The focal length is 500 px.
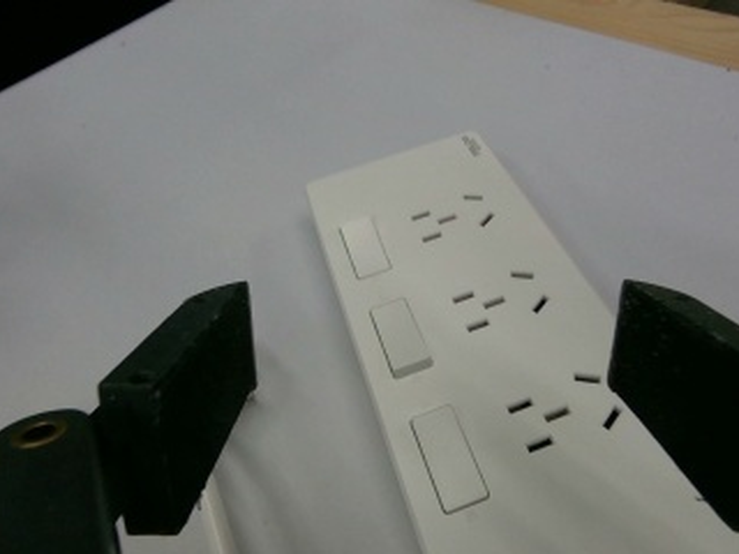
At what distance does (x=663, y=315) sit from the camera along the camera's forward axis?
84 mm

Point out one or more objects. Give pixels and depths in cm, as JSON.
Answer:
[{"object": "power strip", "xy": [456, 312], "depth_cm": 17.6}]

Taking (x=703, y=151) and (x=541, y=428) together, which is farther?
(x=703, y=151)

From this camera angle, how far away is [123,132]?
0.326 m

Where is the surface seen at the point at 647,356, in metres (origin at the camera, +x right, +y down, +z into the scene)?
(0.051, 0.014, 0.089)

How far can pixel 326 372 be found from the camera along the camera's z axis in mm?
198

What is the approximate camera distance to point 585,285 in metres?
0.173

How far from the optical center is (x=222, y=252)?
247mm

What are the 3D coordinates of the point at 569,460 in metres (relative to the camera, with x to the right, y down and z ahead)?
(0.057, 0.052, 0.140)

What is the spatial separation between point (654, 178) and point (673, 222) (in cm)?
2.8

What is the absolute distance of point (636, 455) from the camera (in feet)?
0.452

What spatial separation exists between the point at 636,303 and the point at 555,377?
7.0 cm

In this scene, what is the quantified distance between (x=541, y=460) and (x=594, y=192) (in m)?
0.139

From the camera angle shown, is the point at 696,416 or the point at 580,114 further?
the point at 580,114

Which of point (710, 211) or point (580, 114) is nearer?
point (710, 211)

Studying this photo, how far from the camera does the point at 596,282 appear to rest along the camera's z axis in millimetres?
201

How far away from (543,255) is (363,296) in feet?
0.225

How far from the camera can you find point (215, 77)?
1.143 feet
